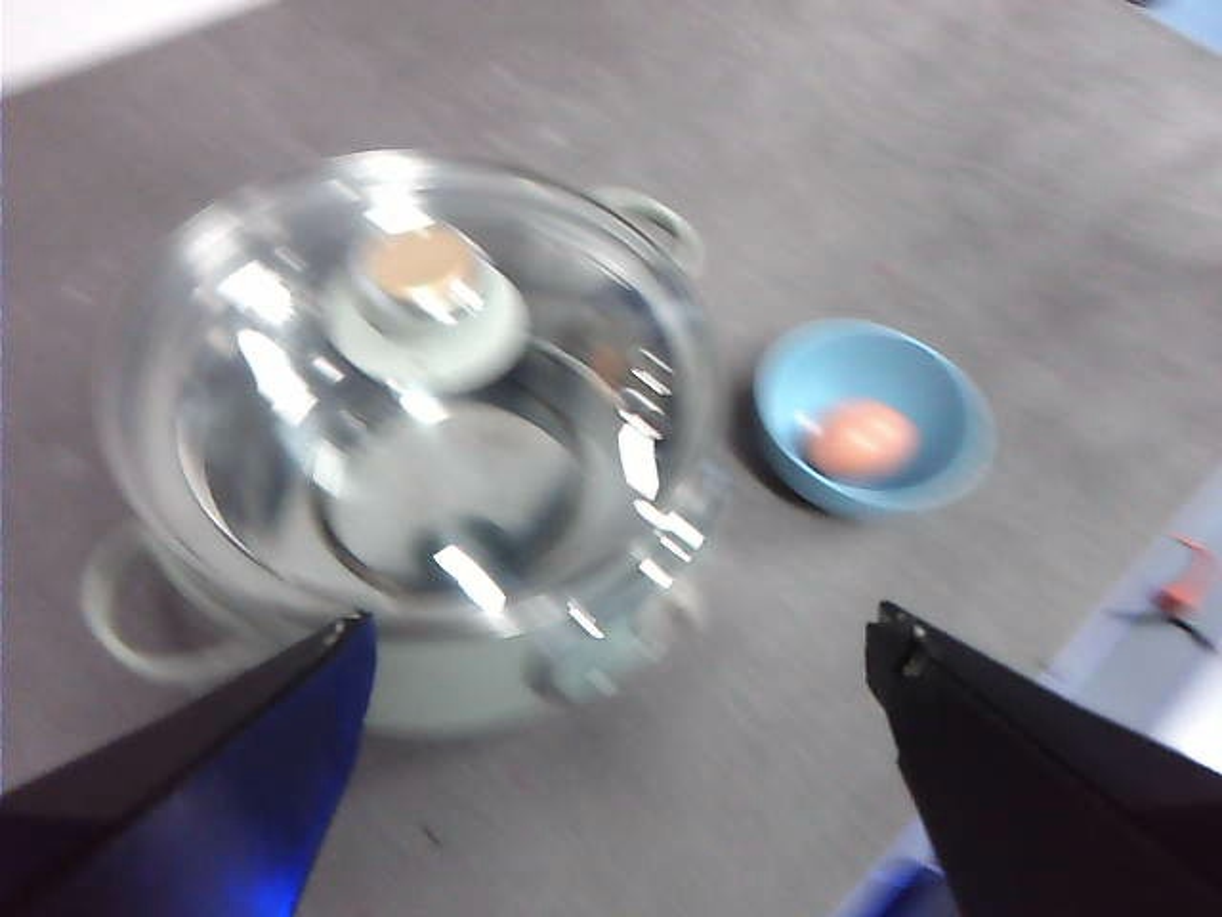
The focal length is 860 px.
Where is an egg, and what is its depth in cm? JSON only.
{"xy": [860, 436], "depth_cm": 47.0}
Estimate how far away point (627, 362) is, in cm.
42.6
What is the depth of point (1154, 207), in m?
0.650
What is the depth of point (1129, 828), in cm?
7.7
